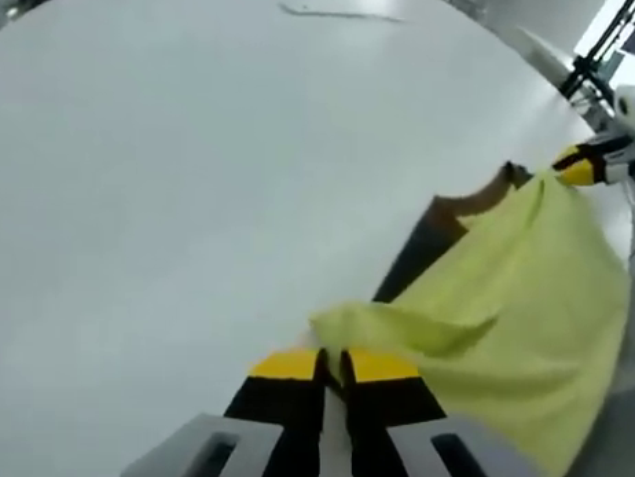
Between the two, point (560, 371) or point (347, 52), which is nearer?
point (560, 371)

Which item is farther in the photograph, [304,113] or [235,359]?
[304,113]

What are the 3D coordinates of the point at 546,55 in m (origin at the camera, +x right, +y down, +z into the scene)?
(1.642, -1.303, 1.291)

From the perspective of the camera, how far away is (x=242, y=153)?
18.0cm

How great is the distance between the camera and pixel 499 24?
3.002 metres

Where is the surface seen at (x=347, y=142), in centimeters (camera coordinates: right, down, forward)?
(2.1, -7.0, 20.4)

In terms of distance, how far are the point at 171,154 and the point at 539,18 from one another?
5.121 m

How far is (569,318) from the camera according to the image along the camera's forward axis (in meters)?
0.157

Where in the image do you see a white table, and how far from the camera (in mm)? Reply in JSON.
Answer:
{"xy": [154, 178], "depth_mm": 158}

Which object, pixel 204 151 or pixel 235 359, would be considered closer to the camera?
pixel 235 359

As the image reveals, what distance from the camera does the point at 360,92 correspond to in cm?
24.1

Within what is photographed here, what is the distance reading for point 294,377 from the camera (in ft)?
0.297

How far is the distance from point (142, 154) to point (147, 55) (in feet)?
0.500

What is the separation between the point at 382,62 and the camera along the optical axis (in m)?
0.286

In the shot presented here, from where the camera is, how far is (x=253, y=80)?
221 mm

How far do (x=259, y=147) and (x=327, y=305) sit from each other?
0.365 feet

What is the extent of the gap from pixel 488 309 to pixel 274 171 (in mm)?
158

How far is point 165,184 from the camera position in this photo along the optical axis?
158mm

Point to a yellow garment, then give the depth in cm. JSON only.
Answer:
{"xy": [525, 301], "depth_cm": 15.9}
